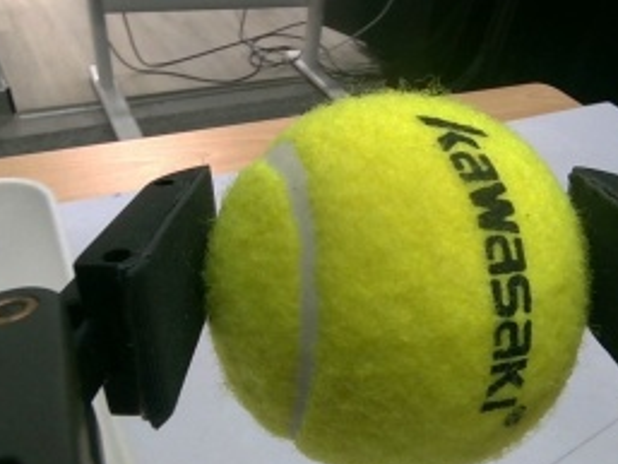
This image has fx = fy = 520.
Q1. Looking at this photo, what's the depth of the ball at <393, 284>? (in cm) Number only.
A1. 7.5

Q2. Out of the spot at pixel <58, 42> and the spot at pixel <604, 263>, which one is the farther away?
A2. spot at pixel <58, 42>

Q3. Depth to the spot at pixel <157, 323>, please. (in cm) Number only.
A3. 8.1

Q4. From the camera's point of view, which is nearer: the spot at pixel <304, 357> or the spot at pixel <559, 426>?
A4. spot at pixel <304, 357>

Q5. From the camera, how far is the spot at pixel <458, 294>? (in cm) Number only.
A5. 7.4

